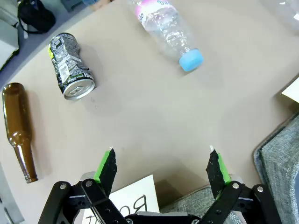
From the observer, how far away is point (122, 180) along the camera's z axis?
22.0cm

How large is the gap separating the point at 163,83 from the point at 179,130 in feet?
0.232

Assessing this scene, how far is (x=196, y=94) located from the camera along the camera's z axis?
235 mm

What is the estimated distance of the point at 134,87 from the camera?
0.779 feet

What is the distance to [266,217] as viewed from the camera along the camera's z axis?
0.204 feet

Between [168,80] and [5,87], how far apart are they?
29.2cm

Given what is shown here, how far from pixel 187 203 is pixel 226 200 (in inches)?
5.14

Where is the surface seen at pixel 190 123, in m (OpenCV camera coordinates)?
(0.061, 0.011, 0.230)

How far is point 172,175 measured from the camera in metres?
0.221

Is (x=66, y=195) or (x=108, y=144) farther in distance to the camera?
(x=108, y=144)

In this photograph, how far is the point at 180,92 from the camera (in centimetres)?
23.6

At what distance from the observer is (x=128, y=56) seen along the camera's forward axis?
24.4cm

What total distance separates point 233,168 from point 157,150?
0.380ft

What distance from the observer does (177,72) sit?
0.787 ft

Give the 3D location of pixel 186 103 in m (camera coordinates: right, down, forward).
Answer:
(0.058, -0.017, 0.234)

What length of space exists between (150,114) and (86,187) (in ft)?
0.499

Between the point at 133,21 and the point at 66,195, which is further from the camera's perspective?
the point at 133,21

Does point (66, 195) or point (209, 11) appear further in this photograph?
point (209, 11)

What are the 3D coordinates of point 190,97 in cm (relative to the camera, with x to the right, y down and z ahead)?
(6.3, -2.6, 23.5)

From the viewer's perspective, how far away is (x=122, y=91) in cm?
23.7

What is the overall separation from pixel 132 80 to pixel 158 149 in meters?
0.104
